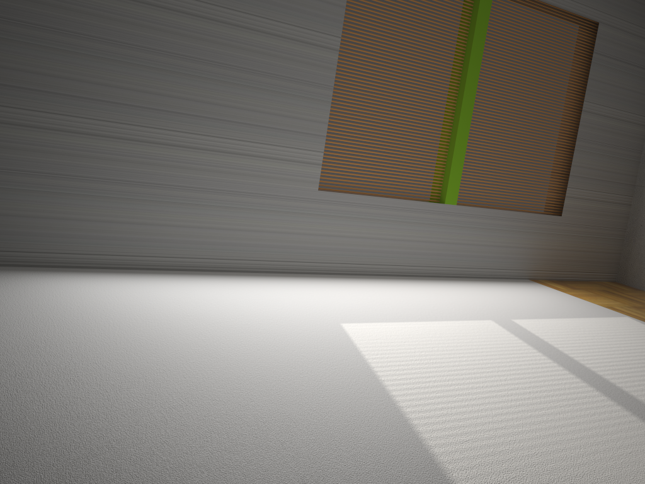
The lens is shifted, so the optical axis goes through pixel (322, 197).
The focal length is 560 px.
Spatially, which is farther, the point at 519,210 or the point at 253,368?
the point at 519,210

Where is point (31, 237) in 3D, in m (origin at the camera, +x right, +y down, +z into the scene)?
(-1.79, 0.25, 3.44)

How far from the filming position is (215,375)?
92.0 inches

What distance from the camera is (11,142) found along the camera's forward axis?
3307 millimetres

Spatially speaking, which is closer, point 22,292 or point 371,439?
point 371,439

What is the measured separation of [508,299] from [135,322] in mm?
3026

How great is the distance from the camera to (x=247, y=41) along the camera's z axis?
387 centimetres

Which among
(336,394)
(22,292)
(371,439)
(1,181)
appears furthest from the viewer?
(1,181)

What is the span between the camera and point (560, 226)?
222 inches

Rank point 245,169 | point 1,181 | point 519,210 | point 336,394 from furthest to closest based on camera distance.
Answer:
point 519,210 > point 245,169 > point 1,181 > point 336,394

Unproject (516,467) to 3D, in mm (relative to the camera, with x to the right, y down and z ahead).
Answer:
(687, 957, 1976)

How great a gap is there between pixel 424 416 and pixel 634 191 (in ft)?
16.3

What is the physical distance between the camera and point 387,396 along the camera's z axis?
7.87 feet

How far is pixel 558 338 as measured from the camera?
365 cm

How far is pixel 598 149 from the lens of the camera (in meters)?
5.72

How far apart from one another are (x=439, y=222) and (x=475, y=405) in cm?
259

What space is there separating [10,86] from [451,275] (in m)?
3.77

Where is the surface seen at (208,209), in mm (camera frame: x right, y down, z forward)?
(-802, 85, 3926)

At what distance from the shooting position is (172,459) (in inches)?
67.6

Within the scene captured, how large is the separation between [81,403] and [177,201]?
1.98 metres

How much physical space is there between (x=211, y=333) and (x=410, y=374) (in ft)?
3.30

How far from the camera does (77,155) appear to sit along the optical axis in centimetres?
348
